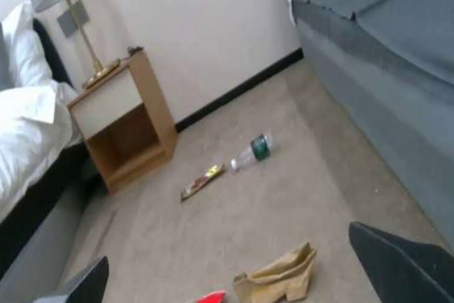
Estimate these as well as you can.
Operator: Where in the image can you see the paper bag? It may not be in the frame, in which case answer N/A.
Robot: (276, 280)
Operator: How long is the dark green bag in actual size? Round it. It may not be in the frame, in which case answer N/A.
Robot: N/A
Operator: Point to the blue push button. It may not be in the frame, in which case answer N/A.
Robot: N/A
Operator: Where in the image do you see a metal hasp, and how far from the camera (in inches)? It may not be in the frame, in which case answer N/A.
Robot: N/A
